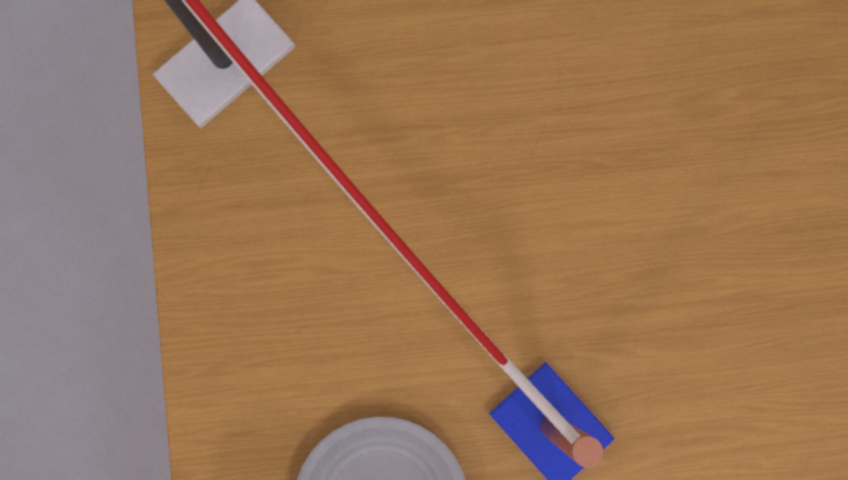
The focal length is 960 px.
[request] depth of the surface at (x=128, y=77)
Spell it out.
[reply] Seventy-five inches
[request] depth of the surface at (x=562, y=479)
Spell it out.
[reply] Thirty-five inches
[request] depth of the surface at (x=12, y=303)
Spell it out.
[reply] Seventy-three inches
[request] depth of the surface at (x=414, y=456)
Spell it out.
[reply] Thirty-six inches
